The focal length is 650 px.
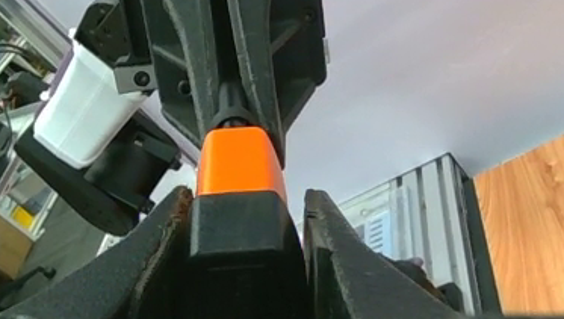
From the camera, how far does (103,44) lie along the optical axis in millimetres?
346

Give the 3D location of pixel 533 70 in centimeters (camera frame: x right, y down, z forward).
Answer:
(29.4, -10.5, 75.8)

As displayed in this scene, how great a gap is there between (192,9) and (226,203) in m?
0.081

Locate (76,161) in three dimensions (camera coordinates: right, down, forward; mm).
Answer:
(-161, 1, 511)

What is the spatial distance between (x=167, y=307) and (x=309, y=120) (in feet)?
2.454

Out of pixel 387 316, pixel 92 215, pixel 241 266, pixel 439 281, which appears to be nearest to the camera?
pixel 387 316

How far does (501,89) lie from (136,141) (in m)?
0.455

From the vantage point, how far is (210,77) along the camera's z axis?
0.173 metres

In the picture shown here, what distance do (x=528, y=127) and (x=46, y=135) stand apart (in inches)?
22.69

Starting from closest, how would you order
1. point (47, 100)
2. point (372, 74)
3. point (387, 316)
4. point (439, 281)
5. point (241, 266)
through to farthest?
point (387, 316)
point (241, 266)
point (47, 100)
point (439, 281)
point (372, 74)

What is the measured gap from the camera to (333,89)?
809 mm

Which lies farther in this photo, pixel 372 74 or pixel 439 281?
pixel 372 74

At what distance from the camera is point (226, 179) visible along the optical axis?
12.8 cm

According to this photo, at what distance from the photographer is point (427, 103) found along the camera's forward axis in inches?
31.72

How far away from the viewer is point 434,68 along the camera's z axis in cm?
77.3

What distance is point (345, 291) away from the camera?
88 millimetres

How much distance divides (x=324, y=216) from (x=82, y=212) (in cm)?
46.8

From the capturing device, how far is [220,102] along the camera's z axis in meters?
0.171

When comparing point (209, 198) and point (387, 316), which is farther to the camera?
point (209, 198)

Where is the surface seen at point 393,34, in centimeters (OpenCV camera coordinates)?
(13.0, -14.6, 75.1)

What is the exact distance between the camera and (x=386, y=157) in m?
0.868

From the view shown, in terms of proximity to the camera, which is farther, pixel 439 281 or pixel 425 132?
pixel 425 132

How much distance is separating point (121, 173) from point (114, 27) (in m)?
0.222
